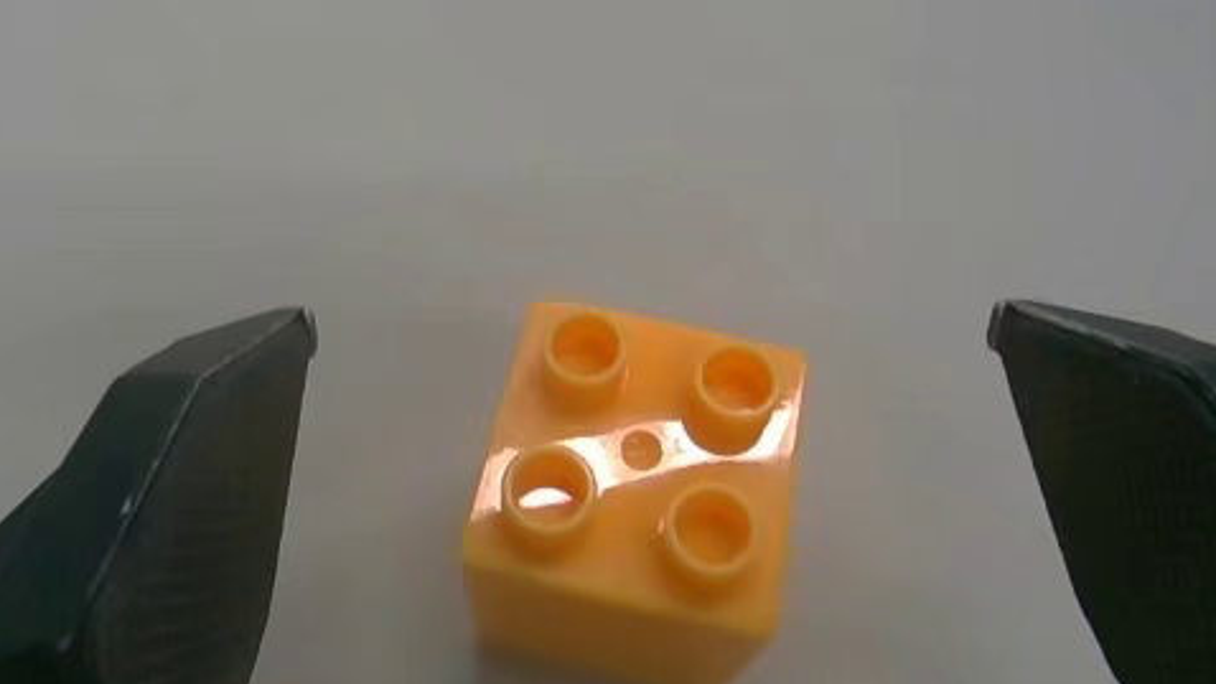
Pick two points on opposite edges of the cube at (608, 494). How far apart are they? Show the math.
Real span ≈ 3.1 cm
Opposite edges: (483, 467), (789, 535)
Span in the image = √((789 - 483)² + (535 - 467)²) = 313 px
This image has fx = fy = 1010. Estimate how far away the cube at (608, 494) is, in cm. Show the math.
Distance from the camera = focal length × real span / span in the image = 1010 × 3.1 / 313 = 10.0 cm
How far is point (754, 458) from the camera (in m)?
0.102
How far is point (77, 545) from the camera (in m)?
0.060
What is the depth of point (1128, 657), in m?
0.076
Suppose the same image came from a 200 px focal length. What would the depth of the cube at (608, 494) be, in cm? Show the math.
Distance from the camera = focal length × real span / span in the image = 200 × 3.1 / 313 = 2.0 cm
